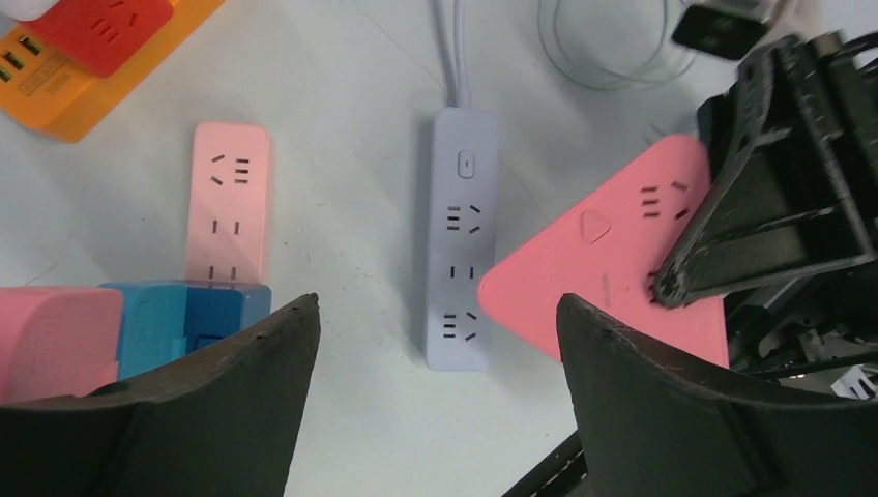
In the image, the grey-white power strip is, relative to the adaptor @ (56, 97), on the right.
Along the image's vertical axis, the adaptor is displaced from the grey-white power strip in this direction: up.
